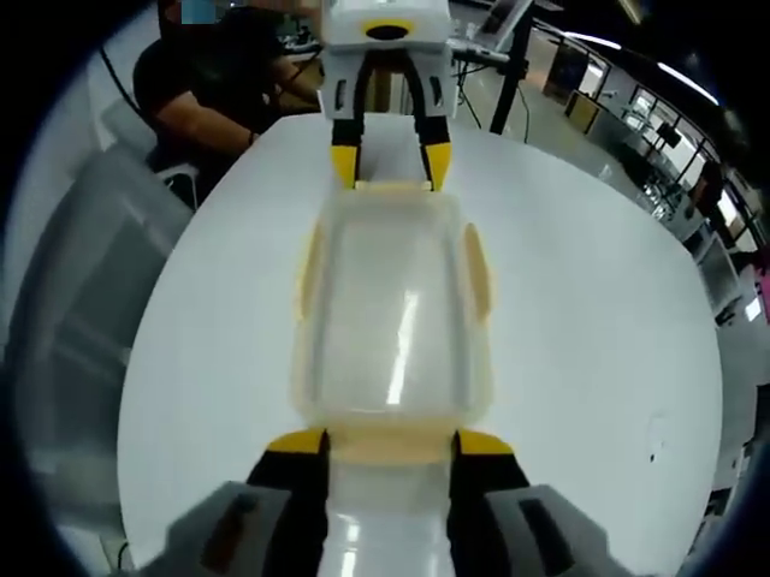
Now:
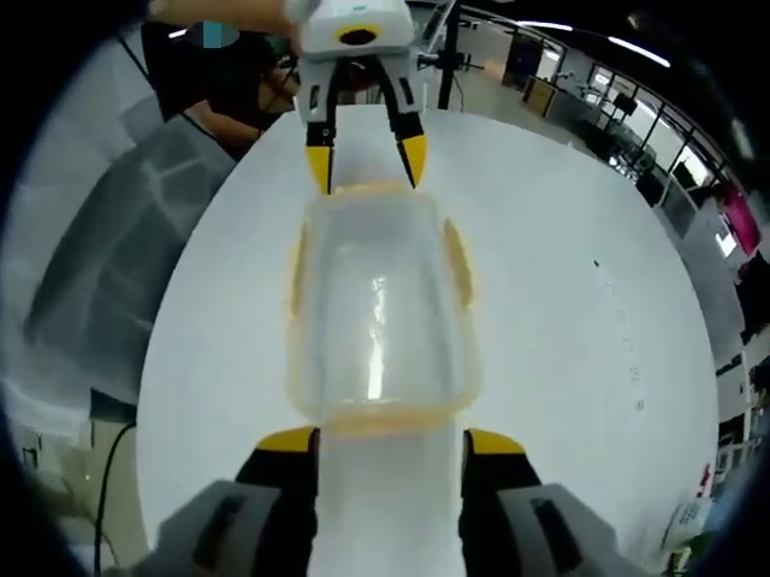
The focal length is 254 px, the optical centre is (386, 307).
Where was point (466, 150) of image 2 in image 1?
[548, 240]
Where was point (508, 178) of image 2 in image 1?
[599, 311]
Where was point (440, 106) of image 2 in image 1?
[496, 123]
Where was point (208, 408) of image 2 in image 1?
out of view
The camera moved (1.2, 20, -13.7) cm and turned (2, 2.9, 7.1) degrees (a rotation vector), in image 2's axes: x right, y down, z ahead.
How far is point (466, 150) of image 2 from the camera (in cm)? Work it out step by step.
Same point in image 1: (548, 240)
Lens distortion: too large to triangulate
Depth by eye: about 38.3 cm
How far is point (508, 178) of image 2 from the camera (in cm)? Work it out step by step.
Same point in image 1: (599, 311)
Lens distortion: too large to triangulate
Depth by eye: about 35.0 cm
